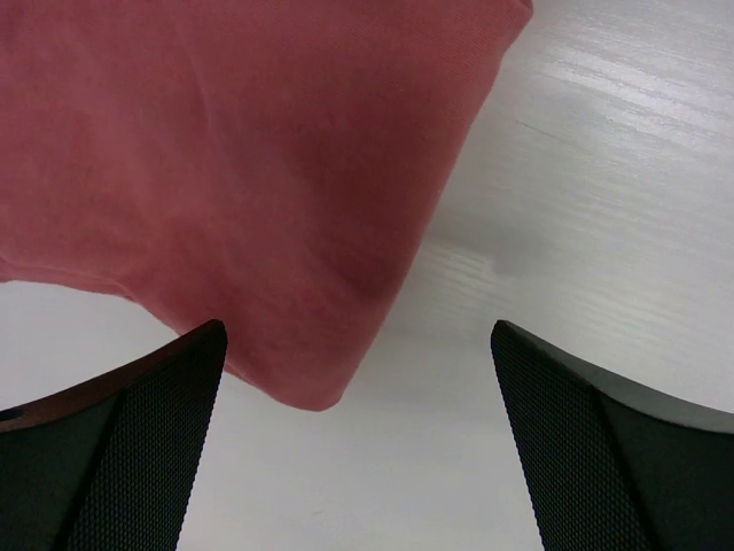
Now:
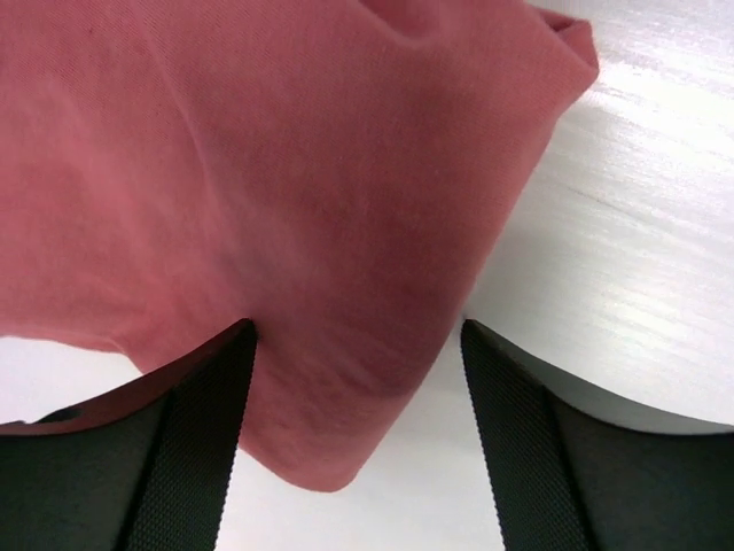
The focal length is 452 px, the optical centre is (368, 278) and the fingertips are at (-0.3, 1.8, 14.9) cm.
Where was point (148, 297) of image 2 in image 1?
[149, 236]
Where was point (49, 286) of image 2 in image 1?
[59, 225]
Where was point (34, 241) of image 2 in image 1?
[46, 182]
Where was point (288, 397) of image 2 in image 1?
[276, 320]
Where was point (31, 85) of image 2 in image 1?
[47, 34]
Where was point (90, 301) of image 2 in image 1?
[95, 241]
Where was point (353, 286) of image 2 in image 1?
[334, 201]
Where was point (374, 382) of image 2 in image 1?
[356, 294]
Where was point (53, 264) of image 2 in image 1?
[62, 204]
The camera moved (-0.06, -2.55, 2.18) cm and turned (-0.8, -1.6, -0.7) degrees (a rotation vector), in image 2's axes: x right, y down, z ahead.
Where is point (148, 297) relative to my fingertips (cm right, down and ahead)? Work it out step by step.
Same point in image 1: (149, 236)
Lens distortion: small
Without the rotation = (149, 236) rotated by (0.8, 1.6, 0.7) degrees = (165, 228)
Shift in y = 228 − 297 = -69 px
Pixels from centre = 228 − 278 = -50 px
Depth = (focal length × move down − pixels from centre × move ahead) / shift = (452 × (-2.55) − (-50) × 2.18) / (-69) = (-1152.6 − (-109)) / (-69) = -1043.6 / (-69) = 15.1 cm
Right of the camera = (x − centre x) × depth / focal length = (148 − 368) × 15.1 / 452 = -7.3 cm
Down from the camera = (y − centre y) × depth / focal length = (297 − 278) × 15.1 / 452 = 0.6 cm
From the fingertips = (right, down, depth) − fingertips = (-7.3, 0.6, 15.1) − (-0.3, 1.8, 14.9) = (-7.0, -1.2, 0.2) cm
Is that point where the fingertips would close? no
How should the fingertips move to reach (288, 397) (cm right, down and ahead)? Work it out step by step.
Same point in image 1: (276, 320)
Lens distortion: small
Without the rotation = (276, 320) rotated by (0.8, 1.6, 0.7) degrees = (289, 312)
Shift in y = 312 − 397 = -85 px
Pixels from centre = 312 − 278 = 34 px
Depth = (focal length × move down − pixels from centre × move ahead) / shift = (452 × (-2.55) − 34 × 2.18) / (-85) = (-1152.6 − 74.12) / (-85) = -1226.72 / (-85) = 14.4 cm
Right of the camera = (x − centre x) × depth / focal length = (288 − 368) × 14.4 / 452 = -2.5 cm
Down from the camera = (y − centre y) × depth / focal length = (397 − 278) × 14.4 / 452 = 3.8 cm
From the fingertips = (right, down, depth) − fingertips = (-2.5, 3.8, 14.4) − (-0.3, 1.8, 14.9) = (-2.2, 2.0, -0.5) cm
Is that point where the fingertips would close? maybe
